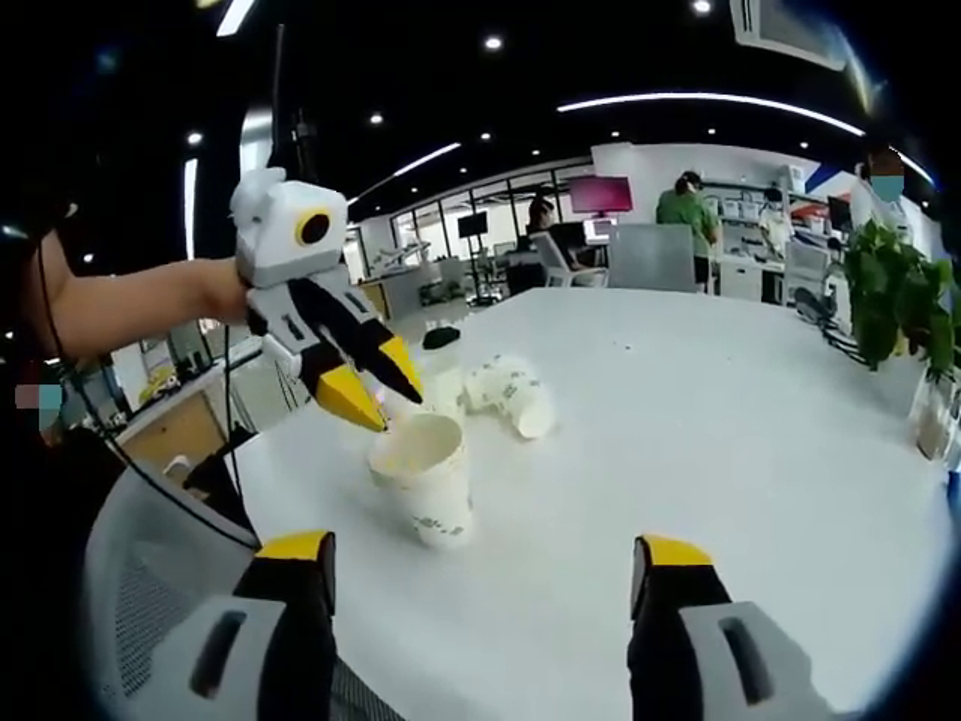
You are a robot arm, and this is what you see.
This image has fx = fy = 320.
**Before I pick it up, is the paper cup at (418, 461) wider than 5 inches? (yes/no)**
No

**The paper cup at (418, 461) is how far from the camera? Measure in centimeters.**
The camera is separated from the paper cup at (418, 461) by 24.9 centimeters.

